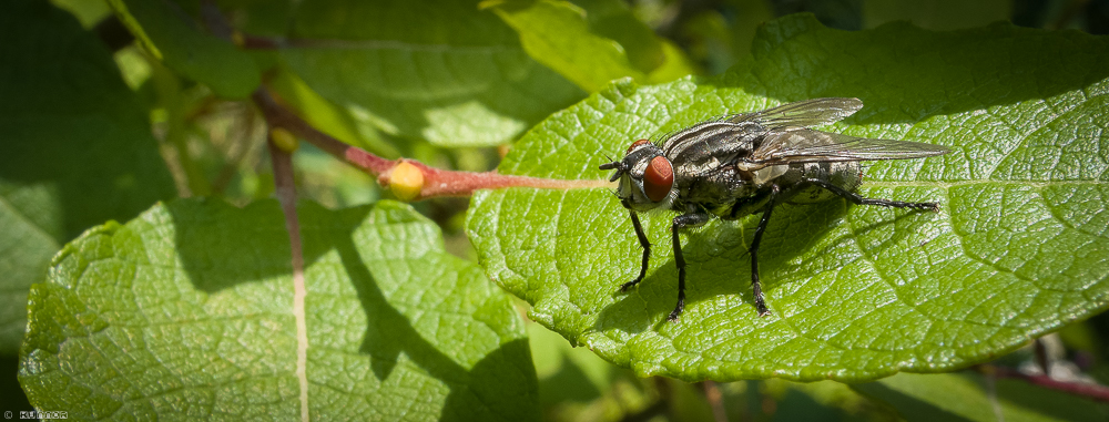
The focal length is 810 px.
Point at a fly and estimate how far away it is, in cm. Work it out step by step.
Position in the image: (750, 172)
Edge pixels: (620, 202), (946, 148)
Apparent size = sqrt((946 - 620)^2 + (202 - 148)^2) = 330 px
Actual size: about 1.4 cm
Depth = focal length * actual size / apparent size = 810 * 1.4 / 330 = 3.4 cm
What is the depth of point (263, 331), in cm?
3.7
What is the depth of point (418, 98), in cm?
4.6
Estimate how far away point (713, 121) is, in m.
0.035
